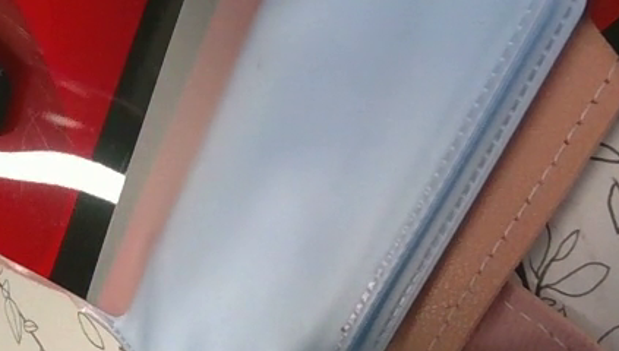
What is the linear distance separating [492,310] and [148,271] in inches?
2.55

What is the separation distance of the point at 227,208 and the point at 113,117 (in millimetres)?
28

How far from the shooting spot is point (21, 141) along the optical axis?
11.8cm

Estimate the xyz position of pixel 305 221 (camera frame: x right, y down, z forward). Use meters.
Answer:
(-0.001, 0.007, 0.097)

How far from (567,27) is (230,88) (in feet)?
0.175

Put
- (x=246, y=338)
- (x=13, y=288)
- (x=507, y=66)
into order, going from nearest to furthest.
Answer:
(x=507, y=66), (x=246, y=338), (x=13, y=288)

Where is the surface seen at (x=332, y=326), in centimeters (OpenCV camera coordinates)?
(0.4, 2.3, 9.5)

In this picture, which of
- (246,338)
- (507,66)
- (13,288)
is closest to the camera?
(507,66)

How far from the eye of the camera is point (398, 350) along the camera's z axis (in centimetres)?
9.0

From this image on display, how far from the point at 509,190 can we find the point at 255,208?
0.041 metres

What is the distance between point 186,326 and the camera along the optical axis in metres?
0.114

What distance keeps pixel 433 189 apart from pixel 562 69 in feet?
0.073

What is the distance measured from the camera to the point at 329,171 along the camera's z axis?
9.4cm

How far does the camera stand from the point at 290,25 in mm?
98

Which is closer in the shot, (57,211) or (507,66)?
(507,66)

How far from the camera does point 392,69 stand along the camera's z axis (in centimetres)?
8.8

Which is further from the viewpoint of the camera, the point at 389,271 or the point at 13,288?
the point at 13,288

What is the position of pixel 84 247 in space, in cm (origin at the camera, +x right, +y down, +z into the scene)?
(-4.3, 1.4, 12.2)

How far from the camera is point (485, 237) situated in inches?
3.28

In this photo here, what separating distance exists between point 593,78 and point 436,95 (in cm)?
2.0

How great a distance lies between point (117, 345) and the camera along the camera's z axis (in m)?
0.140

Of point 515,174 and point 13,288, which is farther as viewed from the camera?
point 13,288

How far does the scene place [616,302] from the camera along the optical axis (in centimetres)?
7.8
